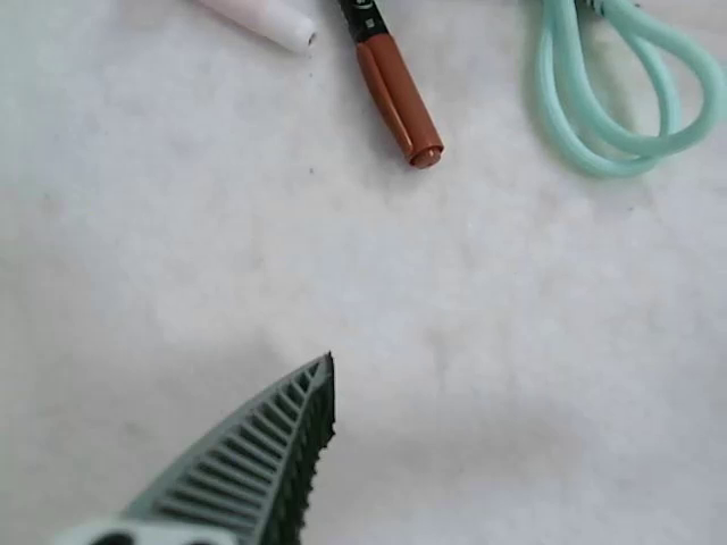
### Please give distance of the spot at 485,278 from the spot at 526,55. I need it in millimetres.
82

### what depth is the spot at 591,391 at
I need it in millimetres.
166

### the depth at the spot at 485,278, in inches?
6.7

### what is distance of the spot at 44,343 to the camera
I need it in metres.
0.170

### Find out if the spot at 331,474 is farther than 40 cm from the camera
nope

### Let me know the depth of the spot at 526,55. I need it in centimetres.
18.3

